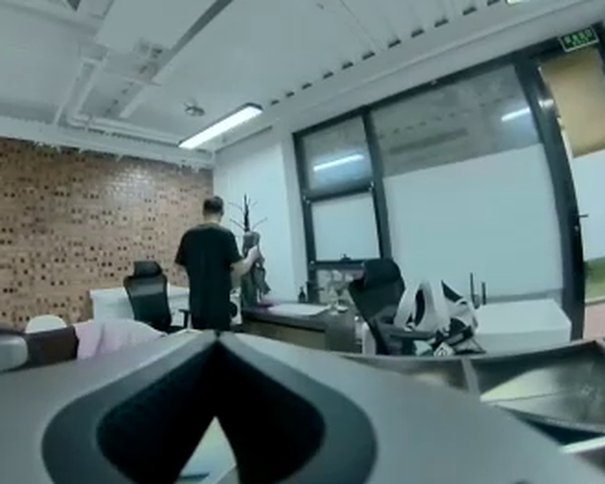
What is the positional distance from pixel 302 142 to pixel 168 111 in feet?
5.905

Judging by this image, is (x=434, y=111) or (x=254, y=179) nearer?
(x=434, y=111)

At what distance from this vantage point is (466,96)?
2.505 meters

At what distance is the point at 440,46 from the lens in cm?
221.6

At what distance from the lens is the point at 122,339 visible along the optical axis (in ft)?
2.195

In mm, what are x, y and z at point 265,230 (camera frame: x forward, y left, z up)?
(3570, 459, 135)

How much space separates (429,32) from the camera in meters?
2.225

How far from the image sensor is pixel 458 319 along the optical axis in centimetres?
159.8

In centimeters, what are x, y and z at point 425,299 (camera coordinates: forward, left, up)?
(175.6, -75.2, -35.2)

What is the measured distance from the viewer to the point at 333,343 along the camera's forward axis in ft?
6.554

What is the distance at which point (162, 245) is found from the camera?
11.929 ft

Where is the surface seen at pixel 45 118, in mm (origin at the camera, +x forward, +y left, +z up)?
(2121, 2923, 1372)

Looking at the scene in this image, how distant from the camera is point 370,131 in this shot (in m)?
3.070

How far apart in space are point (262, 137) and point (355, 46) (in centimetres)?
168.4

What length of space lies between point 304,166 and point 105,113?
2631 mm

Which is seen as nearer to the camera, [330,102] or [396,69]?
[396,69]

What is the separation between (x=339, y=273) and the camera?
3.411m

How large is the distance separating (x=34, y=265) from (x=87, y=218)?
881 millimetres

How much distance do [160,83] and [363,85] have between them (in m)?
2.107

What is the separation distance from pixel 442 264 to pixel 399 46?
6.942ft
